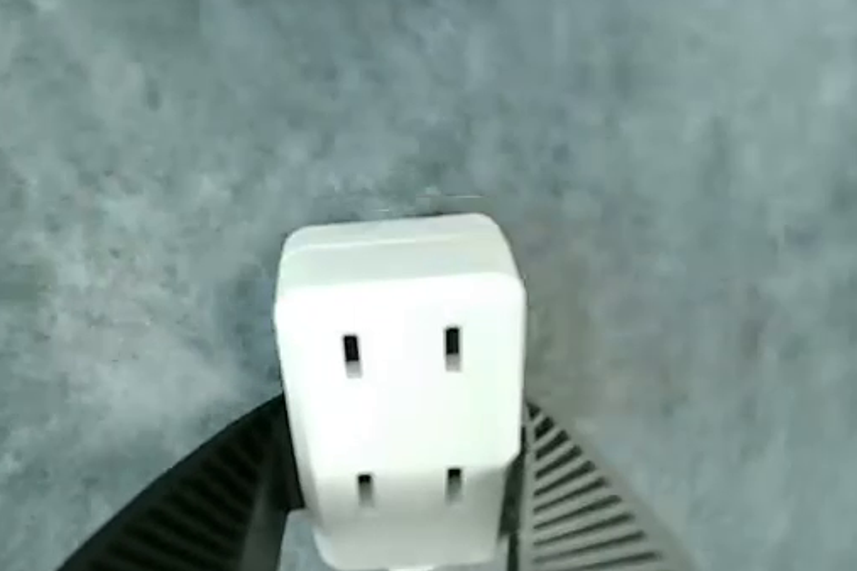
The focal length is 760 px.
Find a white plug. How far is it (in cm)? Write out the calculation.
Pixel: (401, 315)
Opposite edges: (288, 405), (521, 387)
Apparent span = √((521 − 288)² + (405 − 387)²) = 234 px
Real span ≈ 3.1 cm
Distance from the camera = focal length × real span / apparent span = 760 × 3.1 / 234 = 10.1 cm
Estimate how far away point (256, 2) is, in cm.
8.4
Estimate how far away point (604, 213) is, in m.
0.102
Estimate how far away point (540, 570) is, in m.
0.087
